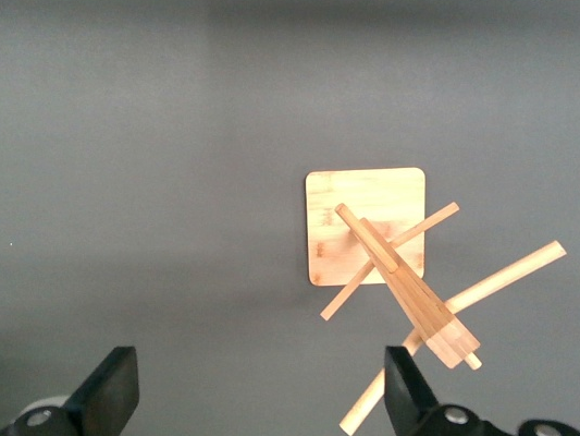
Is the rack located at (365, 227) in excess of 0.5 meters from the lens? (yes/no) no
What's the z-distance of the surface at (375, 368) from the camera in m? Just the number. 0.635
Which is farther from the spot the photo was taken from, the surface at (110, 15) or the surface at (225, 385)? surface at (225, 385)
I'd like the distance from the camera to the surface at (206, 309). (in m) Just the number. 0.616
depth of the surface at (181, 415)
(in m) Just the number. 0.643
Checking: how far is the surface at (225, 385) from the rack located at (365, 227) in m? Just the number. 0.408
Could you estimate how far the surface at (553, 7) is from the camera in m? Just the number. 0.554
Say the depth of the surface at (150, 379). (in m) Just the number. 0.632
